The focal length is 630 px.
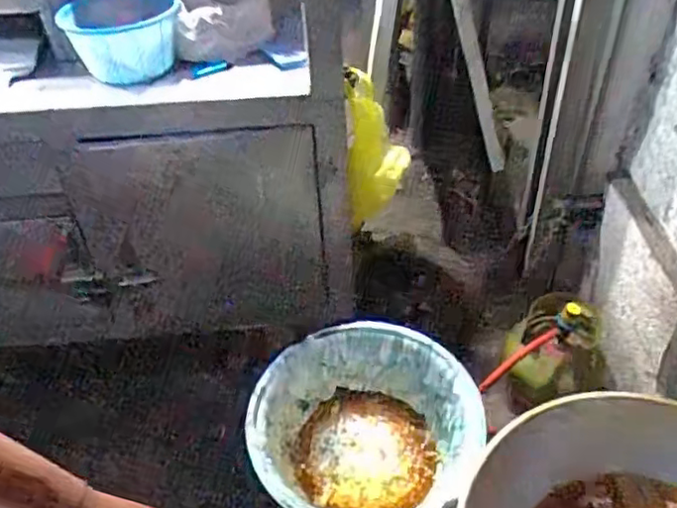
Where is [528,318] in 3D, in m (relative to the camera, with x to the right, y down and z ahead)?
(0.486, 0.164, 1.590)

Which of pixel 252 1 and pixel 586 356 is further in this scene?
pixel 586 356

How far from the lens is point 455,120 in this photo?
2041mm

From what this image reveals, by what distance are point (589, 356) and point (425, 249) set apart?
490 mm

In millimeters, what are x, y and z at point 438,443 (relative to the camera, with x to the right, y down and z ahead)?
(188, 354, 1181)

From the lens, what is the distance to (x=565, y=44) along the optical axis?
1.754m

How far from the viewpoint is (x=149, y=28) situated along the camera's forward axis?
1207 mm

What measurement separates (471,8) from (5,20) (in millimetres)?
1593

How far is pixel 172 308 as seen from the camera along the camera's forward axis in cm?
137.8

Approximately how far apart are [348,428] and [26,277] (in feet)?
2.393

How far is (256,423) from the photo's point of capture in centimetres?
110.7

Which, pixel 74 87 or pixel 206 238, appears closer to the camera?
pixel 74 87

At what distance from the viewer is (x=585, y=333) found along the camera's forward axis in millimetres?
1573

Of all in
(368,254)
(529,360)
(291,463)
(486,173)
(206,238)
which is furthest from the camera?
(486,173)

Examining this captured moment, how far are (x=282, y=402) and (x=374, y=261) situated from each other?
616 mm

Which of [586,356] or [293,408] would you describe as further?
[586,356]

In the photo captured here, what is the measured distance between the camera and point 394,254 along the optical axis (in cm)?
169.0

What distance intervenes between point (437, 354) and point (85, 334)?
74.8 cm

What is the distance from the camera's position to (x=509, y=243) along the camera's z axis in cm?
186.5

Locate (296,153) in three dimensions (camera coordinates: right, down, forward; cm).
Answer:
(-7.7, -18.7, 116.1)

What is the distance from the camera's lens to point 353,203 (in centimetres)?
166.5

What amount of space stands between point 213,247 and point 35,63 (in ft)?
1.609

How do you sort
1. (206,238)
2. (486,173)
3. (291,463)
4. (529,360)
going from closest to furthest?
1. (291,463)
2. (206,238)
3. (529,360)
4. (486,173)
